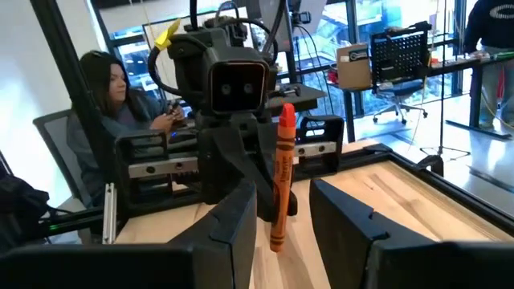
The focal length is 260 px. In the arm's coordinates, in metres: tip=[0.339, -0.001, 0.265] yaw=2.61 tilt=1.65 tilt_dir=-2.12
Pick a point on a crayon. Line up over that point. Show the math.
Crayon: at (280, 181)
Where the gripper would land: below the picture
Error right in the picture ≈ -0.003 m
Error up in the picture ≈ 0.018 m
Picture right, in the arm's axes = (cos(yaw), sin(yaw)) = (cos(2.61), sin(2.61)) = (-0.862, 0.507)
Picture up, in the arm's axes = (-sin(yaw), cos(yaw)) = (-0.507, -0.862)
Move = error right × picture right + error up × picture up = -0.003 × (-0.862, 0.507) + 0.018 × (-0.507, -0.862) = (-0.007, -0.017) m
Goal = tip + move = (0.339, -0.001) + (-0.007, -0.017) = (0.332, -0.018) m
Distance to move = √((-0.007)² + (-0.017)²) = 0.018 m
Lined up to begin with (within 0.02 m)? 0.018 < 0.02, so yes
